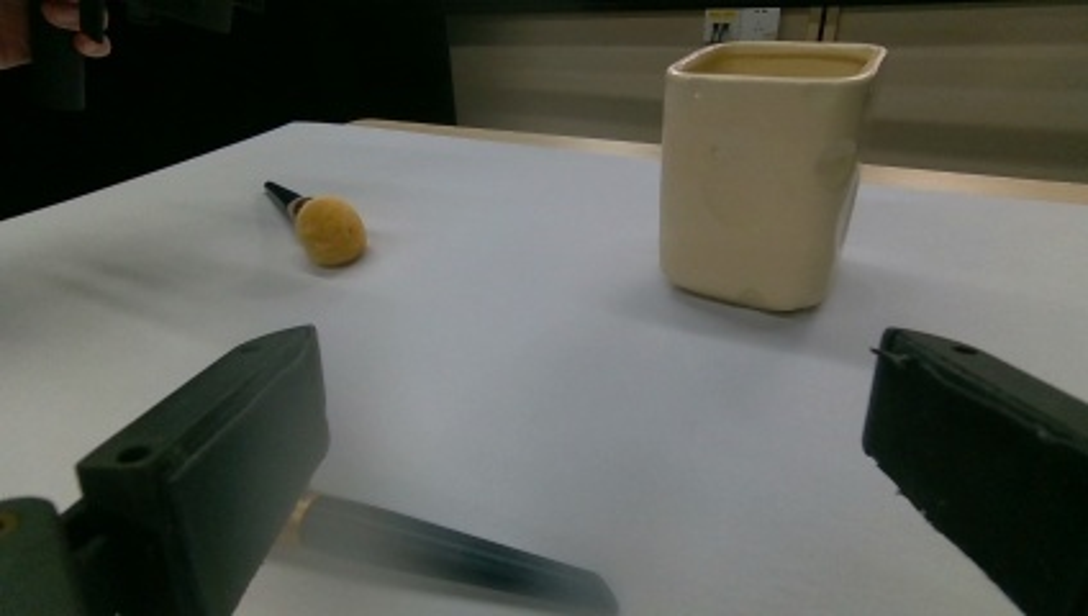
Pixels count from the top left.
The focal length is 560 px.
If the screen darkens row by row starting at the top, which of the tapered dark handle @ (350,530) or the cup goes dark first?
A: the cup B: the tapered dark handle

A

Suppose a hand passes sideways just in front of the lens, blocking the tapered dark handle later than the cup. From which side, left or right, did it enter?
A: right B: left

A

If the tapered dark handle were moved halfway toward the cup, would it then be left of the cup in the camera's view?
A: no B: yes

B

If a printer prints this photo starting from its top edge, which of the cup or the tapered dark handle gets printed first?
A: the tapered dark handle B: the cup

B

